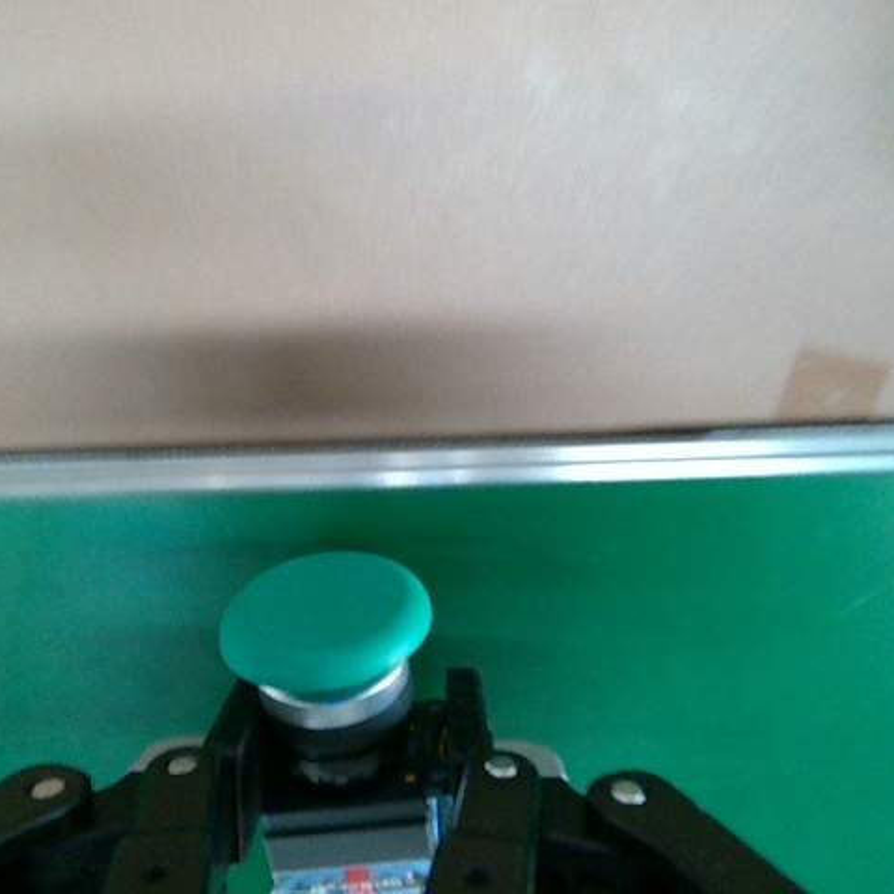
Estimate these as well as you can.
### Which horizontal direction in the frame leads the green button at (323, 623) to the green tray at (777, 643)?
Right.

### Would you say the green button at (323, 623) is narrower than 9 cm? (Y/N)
Y.

